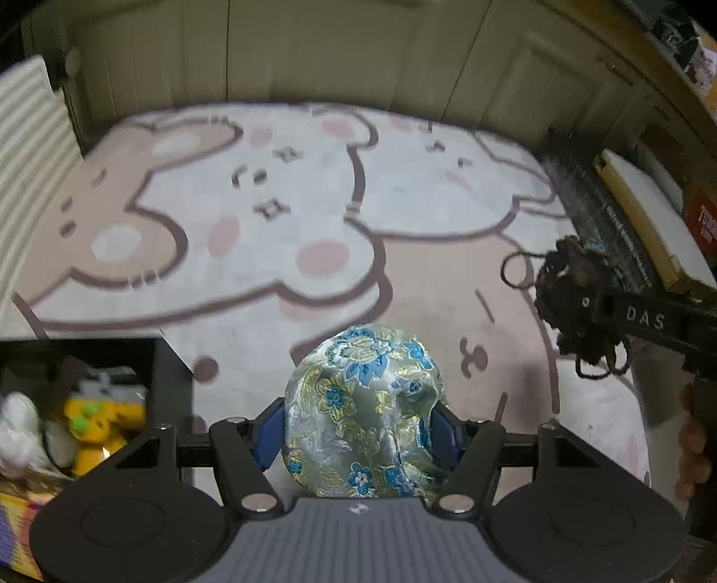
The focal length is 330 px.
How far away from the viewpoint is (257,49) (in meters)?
0.33

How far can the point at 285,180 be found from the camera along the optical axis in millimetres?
328

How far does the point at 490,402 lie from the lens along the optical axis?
0.845 feet

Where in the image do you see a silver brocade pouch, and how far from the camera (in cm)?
[363, 404], 12.8 cm

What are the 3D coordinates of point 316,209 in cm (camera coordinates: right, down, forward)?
(-4.1, -11.6, 31.5)

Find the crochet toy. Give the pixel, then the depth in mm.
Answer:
(578, 296), 166 mm

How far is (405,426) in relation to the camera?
0.13m

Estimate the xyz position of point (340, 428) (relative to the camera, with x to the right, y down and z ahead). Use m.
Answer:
(-0.007, 0.040, 0.130)

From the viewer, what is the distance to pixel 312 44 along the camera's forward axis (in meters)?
0.34

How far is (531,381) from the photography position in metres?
0.28

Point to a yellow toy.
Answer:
(97,417)

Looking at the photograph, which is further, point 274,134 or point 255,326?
point 274,134

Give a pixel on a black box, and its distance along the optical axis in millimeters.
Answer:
[173, 372], 177 millimeters

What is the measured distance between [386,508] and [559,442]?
57 millimetres

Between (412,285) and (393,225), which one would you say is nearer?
(412,285)

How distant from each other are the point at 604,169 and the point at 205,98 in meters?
0.63

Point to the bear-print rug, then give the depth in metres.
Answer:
[269, 224], 0.295 metres

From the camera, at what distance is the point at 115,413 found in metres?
0.15

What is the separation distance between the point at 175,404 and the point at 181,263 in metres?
0.14

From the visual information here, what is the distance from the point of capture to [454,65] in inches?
14.78

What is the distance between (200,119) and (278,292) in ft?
1.05
